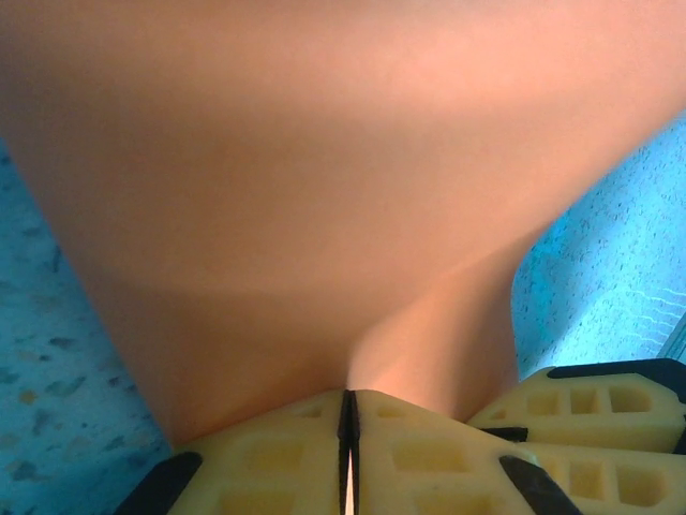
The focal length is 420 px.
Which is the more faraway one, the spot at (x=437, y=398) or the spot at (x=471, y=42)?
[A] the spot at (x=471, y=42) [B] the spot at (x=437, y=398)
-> B
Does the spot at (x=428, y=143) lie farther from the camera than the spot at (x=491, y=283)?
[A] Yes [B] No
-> B
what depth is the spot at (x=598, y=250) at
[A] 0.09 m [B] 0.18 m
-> B
